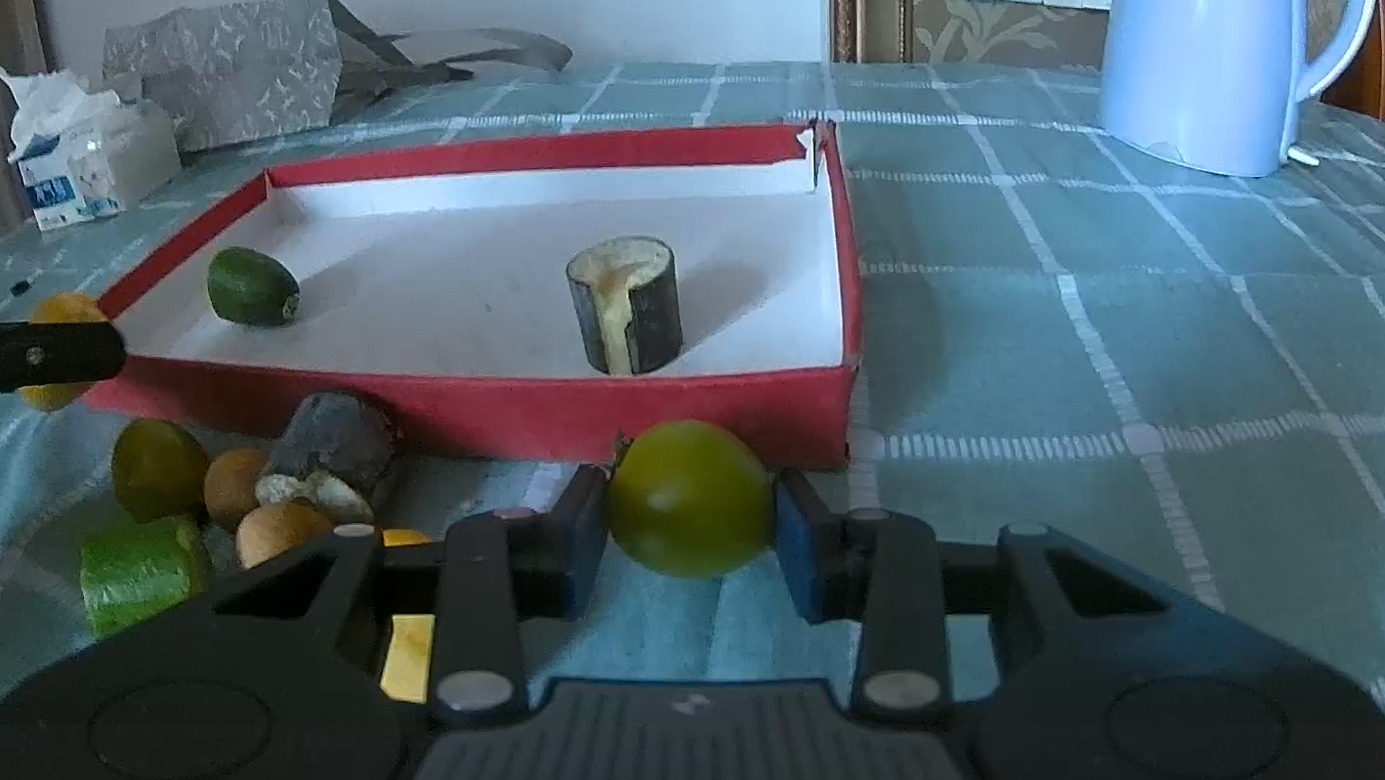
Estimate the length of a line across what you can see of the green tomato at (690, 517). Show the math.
Actual span: about 3.0 cm
Edges: (690, 420), (690, 577)
Apparent span = 577 - 420 = 157 px
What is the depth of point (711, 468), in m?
0.129
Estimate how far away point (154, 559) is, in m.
0.136
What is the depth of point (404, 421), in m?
0.201
